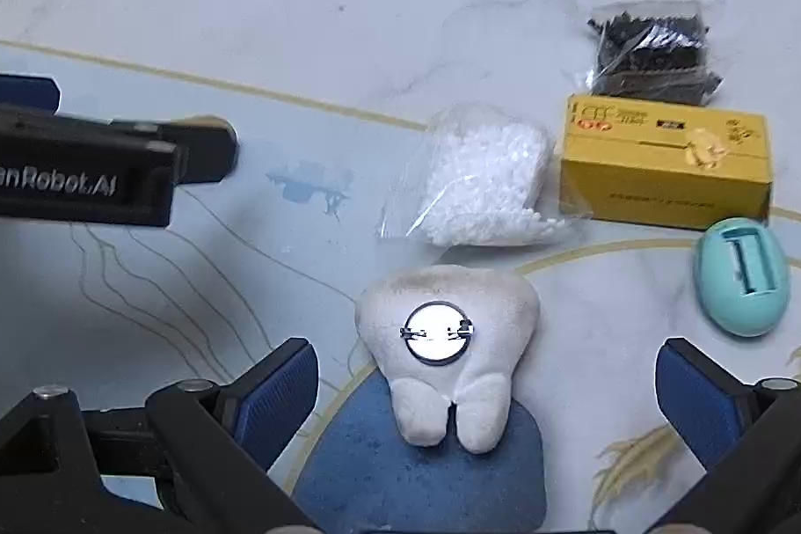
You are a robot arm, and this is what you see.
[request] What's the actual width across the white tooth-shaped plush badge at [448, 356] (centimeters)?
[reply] 4.3 cm.
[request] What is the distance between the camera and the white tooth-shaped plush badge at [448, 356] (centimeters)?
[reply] 17.6 cm.
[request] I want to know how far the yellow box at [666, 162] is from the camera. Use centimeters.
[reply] 20.5 cm.
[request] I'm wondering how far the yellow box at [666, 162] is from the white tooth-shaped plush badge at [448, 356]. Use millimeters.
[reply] 92 mm.
